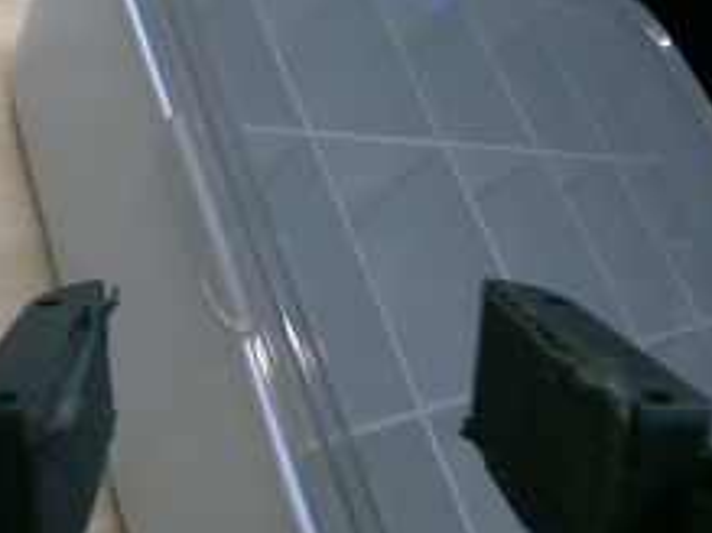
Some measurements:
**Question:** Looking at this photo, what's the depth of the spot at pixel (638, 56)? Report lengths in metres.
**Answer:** 0.350 m, roughly.

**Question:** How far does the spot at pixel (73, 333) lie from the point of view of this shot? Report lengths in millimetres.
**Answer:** Close to 81 mm.

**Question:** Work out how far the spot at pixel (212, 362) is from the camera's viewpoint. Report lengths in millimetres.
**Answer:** The depth is 127 mm.

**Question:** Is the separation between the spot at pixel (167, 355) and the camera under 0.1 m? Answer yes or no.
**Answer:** no

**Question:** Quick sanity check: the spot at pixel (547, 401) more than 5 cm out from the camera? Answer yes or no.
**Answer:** yes

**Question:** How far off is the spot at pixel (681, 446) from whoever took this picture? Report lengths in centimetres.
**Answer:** Roughly 7.4 cm from the viewpoint.

